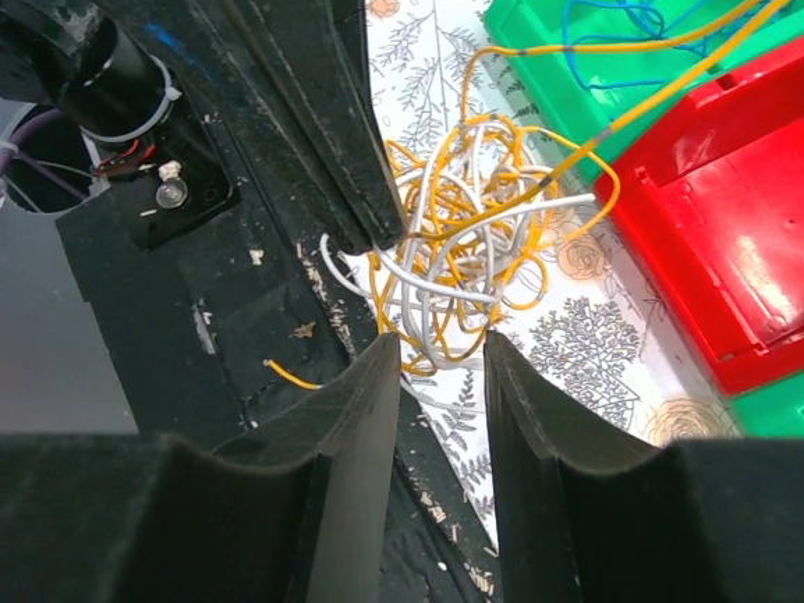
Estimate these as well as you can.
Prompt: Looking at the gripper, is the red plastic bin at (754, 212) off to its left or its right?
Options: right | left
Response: right

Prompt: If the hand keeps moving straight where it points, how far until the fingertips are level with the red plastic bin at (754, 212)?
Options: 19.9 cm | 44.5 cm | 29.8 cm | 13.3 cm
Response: 13.3 cm

